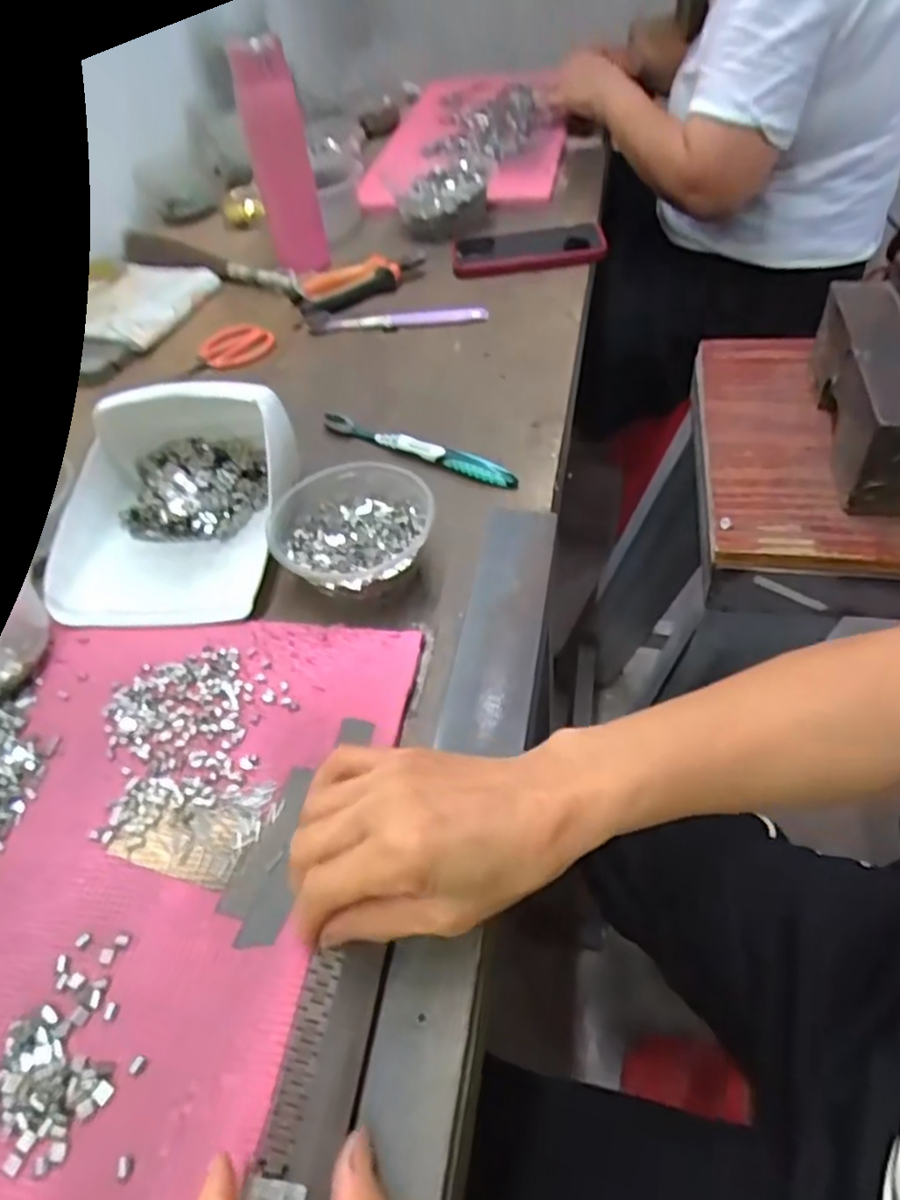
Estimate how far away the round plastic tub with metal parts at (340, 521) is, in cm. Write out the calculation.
Edge pixels: (267, 527), (432, 527)
True size across the line of sight ≈ 11.0 cm
Size in pixels = 432 - 267 = 165 px
Focal length ≈ 700 px
Depth = focal length × true size / size in pixels = 700 × 11.0 / 165 = 46.7 cm
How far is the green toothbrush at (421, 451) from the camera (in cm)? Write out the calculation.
Edge pixels: (323, 417), (518, 483)
True size across the line of sight ≈ 16.5 cm
Size in pixels = √((518 - 323)² + (483 - 417)²) = 206 px
Depth = focal length × true size / size in pixels = 700 × 16.5 / 206 = 56.1 cm
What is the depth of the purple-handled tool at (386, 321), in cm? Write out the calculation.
Edge pixels: (306, 325), (489, 316)
True size across the line of sight ≈ 18.7 cm
Size in pixels = √((489 - 306)² + (325 - 316)²) = 183 px
Depth = focal length × true size / size in pixels = 700 × 18.7 / 183 = 71.5 cm
